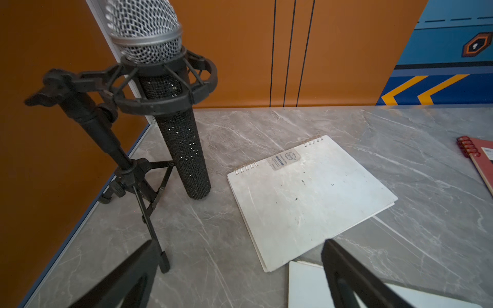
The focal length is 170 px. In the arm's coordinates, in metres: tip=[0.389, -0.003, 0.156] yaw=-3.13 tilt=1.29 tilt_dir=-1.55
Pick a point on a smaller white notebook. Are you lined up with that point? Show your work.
Smaller white notebook: pixel (307, 193)
Going straight down, the gripper lands at: (247, 299)
Error right in the picture ≈ 0.095 m
Error up in the picture ≈ 0.117 m
Picture right, in the arm's axes = (cos(yaw), sin(yaw)) = (cos(-3.13), sin(-3.13)) = (-1.000, -0.012)
Picture up, in the arm's axes = (-sin(yaw), cos(yaw)) = (0.012, -1.000)
Move = error right * picture right + error up * picture up = 0.095 * (-1.000, -0.012) + 0.117 * (0.012, -1.000) = (-0.094, -0.118) m
New position = tip + move = (0.389, -0.003) + (-0.094, -0.118) = (0.295, -0.121) m
Distance to move = sqrt((-0.094)^2 + (-0.118)^2) = 0.151 m
Lined up (within 0.02 m)? 0.151 >= 0.02, so no
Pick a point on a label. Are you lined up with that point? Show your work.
Label: pixel (286, 157)
Going straight down, the gripper lands at: (247, 299)
Error right in the picture ≈ 0.079 m
Error up in the picture ≈ 0.191 m
Picture right, in the arm's axes = (cos(yaw), sin(yaw)) = (cos(-3.13), sin(-3.13)) = (-1.000, -0.012)
Picture up, in the arm's axes = (-sin(yaw), cos(yaw)) = (0.012, -1.000)
Move = error right * picture right + error up * picture up = 0.079 * (-1.000, -0.012) + 0.191 * (0.012, -1.000) = (-0.077, -0.192) m
New position = tip + move = (0.389, -0.003) + (-0.077, -0.192) = (0.312, -0.195) m
Distance to move = sqrt((-0.077)^2 + (-0.192)^2) = 0.207 m
Lined up (within 0.02 m)? 0.207 >= 0.02, so no
